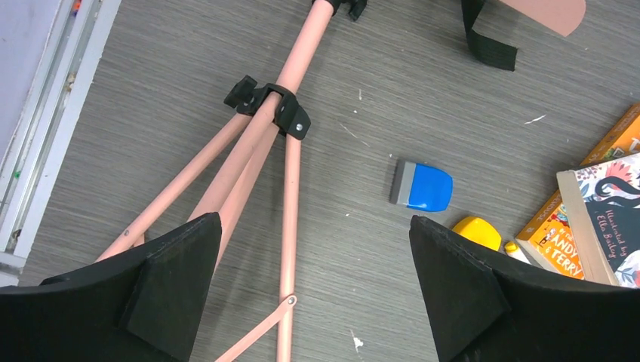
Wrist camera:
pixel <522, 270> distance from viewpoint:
0.083 meters
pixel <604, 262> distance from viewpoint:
0.288 meters
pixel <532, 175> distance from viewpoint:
0.337 meters
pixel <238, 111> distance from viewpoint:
0.279 meters
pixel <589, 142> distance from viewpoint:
0.343 meters
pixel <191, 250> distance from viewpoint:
0.116 meters
